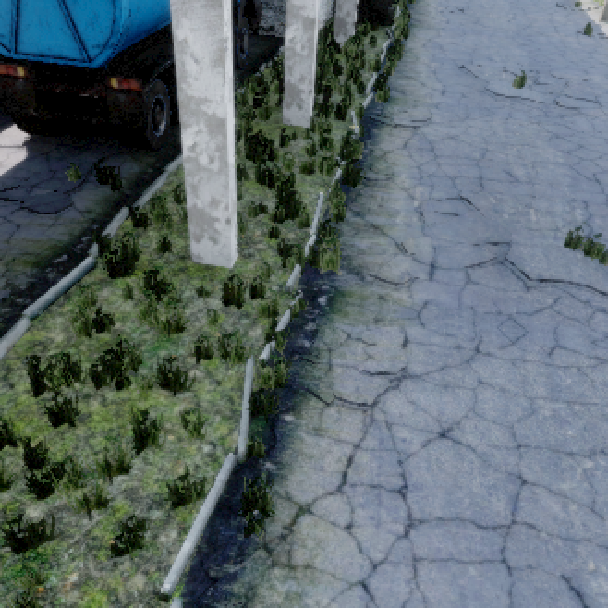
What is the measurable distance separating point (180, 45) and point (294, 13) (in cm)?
604

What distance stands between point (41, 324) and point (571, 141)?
11.9 meters

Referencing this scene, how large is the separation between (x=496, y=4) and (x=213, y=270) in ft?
79.7

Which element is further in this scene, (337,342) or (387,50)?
(387,50)

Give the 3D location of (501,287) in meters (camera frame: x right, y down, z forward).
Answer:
(2.87, -0.20, 8.61)

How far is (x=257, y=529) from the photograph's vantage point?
5.00 m

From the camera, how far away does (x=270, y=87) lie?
15.7 m

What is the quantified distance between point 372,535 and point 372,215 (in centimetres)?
624

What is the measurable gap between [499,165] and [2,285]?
9461mm

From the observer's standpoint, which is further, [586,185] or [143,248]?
[586,185]

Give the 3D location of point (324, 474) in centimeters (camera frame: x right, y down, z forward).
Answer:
(20, 169, 567)

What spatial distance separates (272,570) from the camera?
474cm

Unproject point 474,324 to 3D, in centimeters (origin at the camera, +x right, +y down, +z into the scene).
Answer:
(226, 31, 784)

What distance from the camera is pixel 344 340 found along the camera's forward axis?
7.41m

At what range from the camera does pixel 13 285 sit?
8.01m

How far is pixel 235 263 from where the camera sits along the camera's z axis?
28.7ft

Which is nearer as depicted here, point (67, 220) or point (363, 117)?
point (67, 220)

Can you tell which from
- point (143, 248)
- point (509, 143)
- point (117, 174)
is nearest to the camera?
point (143, 248)

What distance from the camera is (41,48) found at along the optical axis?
1035 cm

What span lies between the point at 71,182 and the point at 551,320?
8147mm

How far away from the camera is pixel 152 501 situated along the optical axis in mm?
5315

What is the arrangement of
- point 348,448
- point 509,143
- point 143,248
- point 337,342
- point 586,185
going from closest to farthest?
1. point 348,448
2. point 337,342
3. point 143,248
4. point 586,185
5. point 509,143

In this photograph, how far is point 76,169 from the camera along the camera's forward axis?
10479mm
